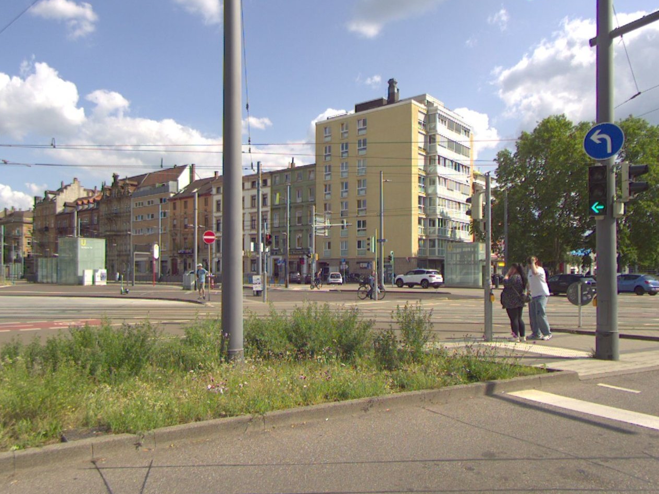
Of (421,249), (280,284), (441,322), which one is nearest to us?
(441,322)

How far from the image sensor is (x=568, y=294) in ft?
45.8

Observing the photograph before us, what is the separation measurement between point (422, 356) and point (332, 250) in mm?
66561

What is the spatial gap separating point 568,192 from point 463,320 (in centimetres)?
5671

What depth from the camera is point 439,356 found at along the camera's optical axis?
771 centimetres

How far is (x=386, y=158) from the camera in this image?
69.6 meters

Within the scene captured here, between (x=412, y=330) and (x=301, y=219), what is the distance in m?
70.6

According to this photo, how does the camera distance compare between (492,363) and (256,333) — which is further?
(256,333)

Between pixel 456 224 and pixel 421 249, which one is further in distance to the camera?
pixel 456 224

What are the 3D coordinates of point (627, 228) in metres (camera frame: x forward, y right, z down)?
(64.91, 35.18, -2.10)

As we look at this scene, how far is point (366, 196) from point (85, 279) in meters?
39.3

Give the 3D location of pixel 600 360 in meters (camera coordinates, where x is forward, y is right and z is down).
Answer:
(8.43, 4.21, 1.71)

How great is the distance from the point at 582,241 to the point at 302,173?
39.9m

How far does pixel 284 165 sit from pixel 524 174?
111 feet

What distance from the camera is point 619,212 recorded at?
212 ft

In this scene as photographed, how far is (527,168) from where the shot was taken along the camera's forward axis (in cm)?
6739

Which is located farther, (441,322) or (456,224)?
(456,224)

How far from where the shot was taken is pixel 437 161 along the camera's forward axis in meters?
71.5

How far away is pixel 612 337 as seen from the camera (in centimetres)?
1154

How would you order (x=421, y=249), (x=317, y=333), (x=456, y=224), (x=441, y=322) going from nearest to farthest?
(x=317, y=333) → (x=441, y=322) → (x=421, y=249) → (x=456, y=224)

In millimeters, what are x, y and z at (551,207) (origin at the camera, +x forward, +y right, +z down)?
(62499, 25484, -4327)

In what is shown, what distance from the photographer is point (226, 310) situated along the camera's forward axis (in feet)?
21.5

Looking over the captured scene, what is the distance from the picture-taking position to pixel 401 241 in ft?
223
